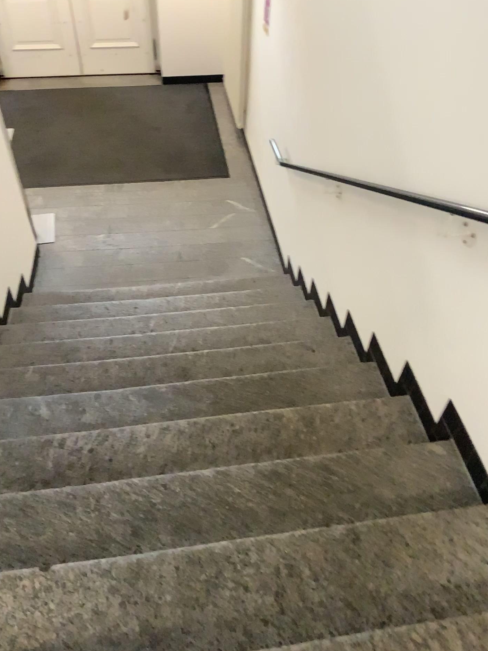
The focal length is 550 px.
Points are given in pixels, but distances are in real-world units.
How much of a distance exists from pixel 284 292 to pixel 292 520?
2.33 m

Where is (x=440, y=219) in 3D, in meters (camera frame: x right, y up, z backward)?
(0.64, 0.35, -1.79)

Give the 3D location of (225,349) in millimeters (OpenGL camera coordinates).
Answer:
(-99, -124, -2886)

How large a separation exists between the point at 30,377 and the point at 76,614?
1466 mm

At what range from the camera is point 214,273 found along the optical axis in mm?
4209

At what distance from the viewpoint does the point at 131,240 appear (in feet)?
15.0

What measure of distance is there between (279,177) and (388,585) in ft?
9.79

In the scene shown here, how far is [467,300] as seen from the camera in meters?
1.68

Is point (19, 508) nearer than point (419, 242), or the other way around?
point (19, 508)

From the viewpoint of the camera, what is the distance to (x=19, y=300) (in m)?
3.80

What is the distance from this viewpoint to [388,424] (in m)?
2.07

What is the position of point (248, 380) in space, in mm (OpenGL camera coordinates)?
(21, -253, -2535)

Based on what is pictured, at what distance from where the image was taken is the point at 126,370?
2.65 m

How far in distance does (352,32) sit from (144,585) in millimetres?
2265

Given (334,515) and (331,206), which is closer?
(334,515)

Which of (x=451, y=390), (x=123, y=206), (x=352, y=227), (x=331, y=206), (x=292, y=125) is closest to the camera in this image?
(x=451, y=390)

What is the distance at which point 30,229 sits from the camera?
4263 millimetres

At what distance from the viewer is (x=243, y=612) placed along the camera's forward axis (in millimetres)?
1356

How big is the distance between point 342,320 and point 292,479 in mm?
1248

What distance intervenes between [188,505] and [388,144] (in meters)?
1.51

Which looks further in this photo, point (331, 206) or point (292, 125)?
point (292, 125)

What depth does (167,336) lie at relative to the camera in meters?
3.07

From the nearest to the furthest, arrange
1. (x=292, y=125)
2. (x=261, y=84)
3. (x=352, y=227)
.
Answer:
(x=352, y=227)
(x=292, y=125)
(x=261, y=84)
